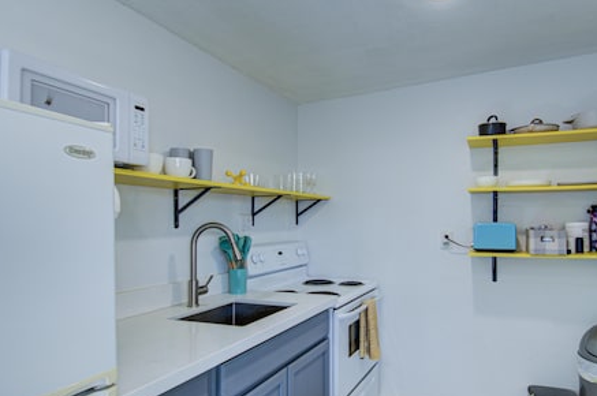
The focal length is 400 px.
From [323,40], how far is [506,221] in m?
1.62

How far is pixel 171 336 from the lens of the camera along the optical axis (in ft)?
5.21

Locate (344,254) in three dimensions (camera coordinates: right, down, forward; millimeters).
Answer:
(375, 439, 3072)

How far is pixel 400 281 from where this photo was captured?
2837mm

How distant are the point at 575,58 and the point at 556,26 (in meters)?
0.53

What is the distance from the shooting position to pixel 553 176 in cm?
235

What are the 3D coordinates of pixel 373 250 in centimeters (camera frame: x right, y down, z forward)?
(58, 40, 296)

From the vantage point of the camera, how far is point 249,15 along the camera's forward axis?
1.95m

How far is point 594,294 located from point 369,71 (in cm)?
198

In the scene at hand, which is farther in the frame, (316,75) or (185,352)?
(316,75)

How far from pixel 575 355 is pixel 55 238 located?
2.77 m

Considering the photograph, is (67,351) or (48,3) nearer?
(67,351)

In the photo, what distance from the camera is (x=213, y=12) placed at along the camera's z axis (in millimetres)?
1933

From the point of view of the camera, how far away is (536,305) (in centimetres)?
240

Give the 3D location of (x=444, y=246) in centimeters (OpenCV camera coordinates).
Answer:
(103, 34, 268)

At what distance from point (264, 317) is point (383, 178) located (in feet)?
4.76

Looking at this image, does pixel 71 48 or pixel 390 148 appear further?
pixel 390 148

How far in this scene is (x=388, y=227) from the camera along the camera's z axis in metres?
2.91

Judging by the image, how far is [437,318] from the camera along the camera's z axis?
2703 millimetres

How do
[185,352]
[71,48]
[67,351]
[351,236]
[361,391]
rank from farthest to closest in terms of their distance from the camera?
[351,236]
[361,391]
[71,48]
[185,352]
[67,351]

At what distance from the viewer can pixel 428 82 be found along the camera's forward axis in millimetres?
2775

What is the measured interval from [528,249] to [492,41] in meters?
1.25

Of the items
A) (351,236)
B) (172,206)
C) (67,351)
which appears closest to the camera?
(67,351)
